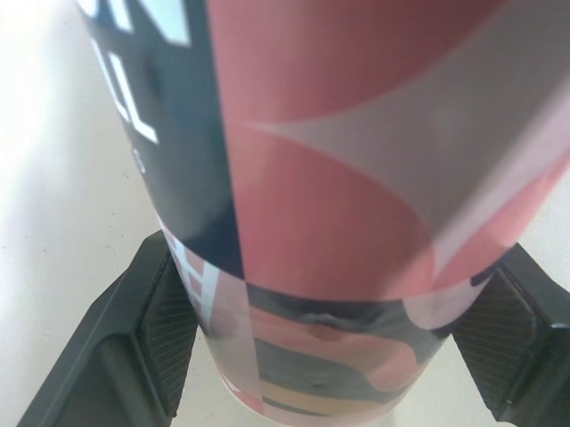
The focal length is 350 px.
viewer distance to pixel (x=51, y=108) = 5.8 in
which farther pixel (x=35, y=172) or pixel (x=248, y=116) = Pixel (x=35, y=172)
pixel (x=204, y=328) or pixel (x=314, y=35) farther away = Pixel (x=204, y=328)
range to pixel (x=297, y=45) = 1.4 in
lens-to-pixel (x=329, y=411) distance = 2.8 in
